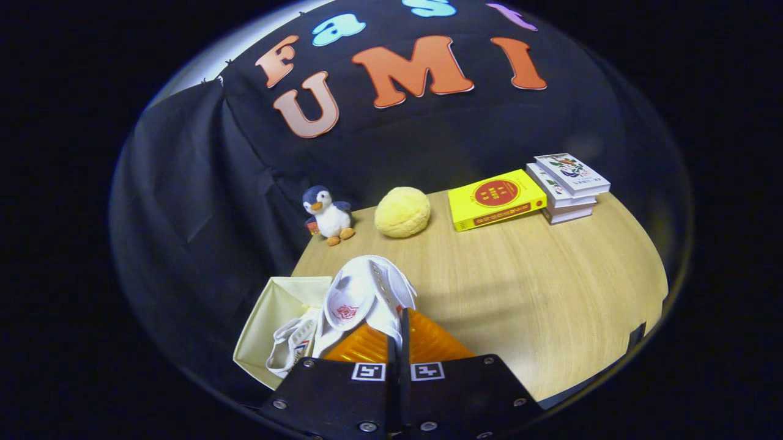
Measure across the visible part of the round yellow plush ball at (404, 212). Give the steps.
Actual span ≈ 15.7 cm
Opposite edges: (374, 212), (430, 212)
Apparent span = 430 - 374 = 56 px
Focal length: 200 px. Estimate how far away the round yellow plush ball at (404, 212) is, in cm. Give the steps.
Depth = focal length × actual span / apparent span = 200 × 15.7 / 56 = 56.1 cm
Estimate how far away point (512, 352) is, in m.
0.238
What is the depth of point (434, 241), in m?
0.531
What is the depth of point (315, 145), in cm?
74.7
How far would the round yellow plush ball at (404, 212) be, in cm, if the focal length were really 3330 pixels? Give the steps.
Depth = focal length × actual span / apparent span = 3330 × 15.7 / 56 = 933.6 cm
